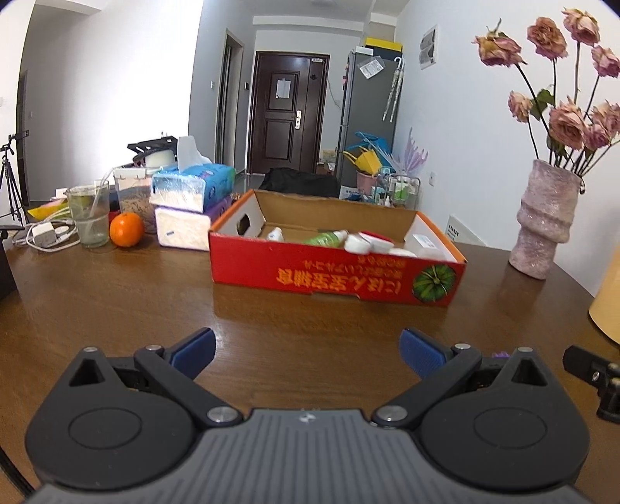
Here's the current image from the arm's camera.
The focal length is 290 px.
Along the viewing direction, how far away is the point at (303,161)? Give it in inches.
177.4 inches
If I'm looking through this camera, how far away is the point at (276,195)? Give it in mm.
533 millimetres
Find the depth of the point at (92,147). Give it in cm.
233.8 centimetres
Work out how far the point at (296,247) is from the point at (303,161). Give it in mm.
4454 millimetres
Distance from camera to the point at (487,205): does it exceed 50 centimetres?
yep
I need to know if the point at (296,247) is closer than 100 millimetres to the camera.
nope
